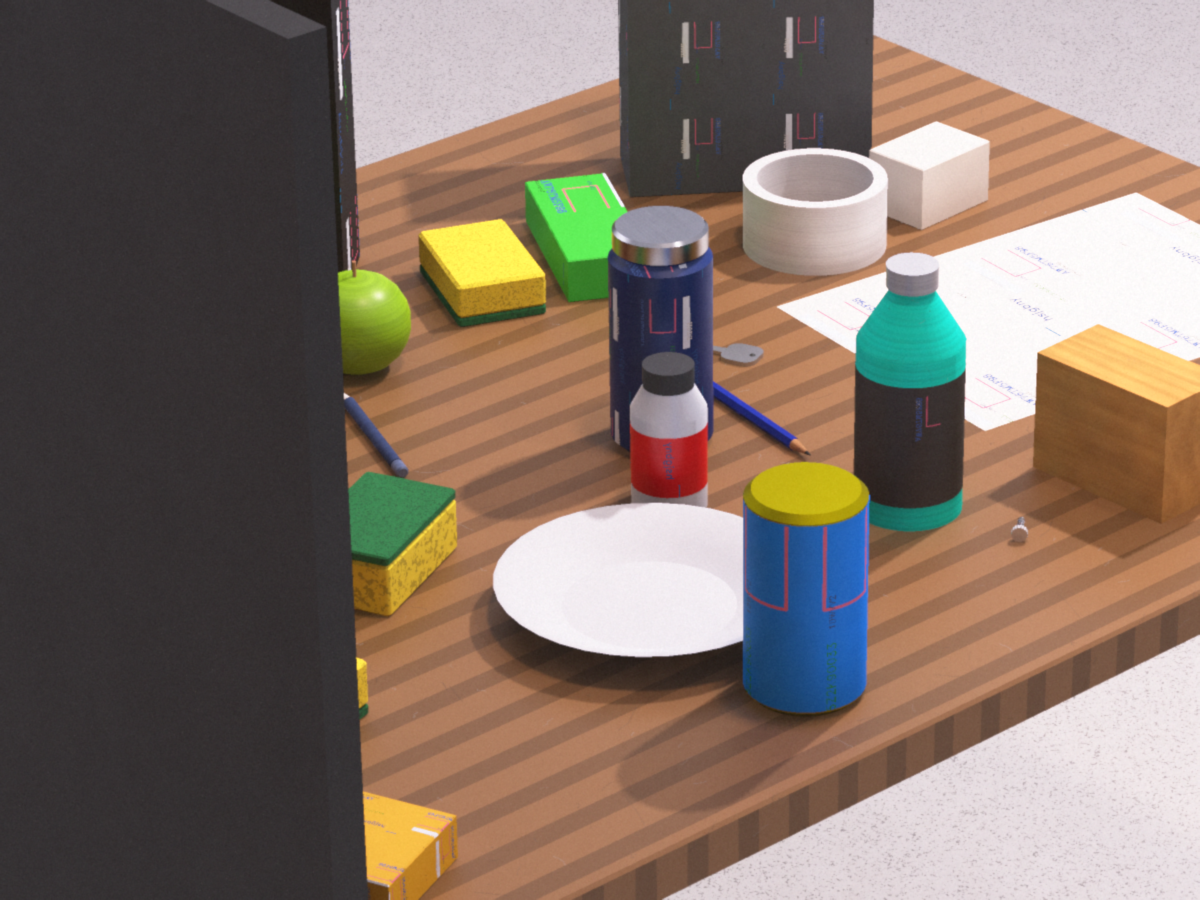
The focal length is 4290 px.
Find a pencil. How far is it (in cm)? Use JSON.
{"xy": [758, 419], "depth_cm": 256.2}
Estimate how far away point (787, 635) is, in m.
2.246
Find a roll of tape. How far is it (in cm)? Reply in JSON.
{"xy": [814, 212], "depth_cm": 273.3}
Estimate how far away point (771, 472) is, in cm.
225.7
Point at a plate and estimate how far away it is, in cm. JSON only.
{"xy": [629, 580], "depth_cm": 239.7}
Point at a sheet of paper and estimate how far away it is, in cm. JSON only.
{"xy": [1047, 296], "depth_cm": 272.1}
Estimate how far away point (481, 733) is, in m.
2.262
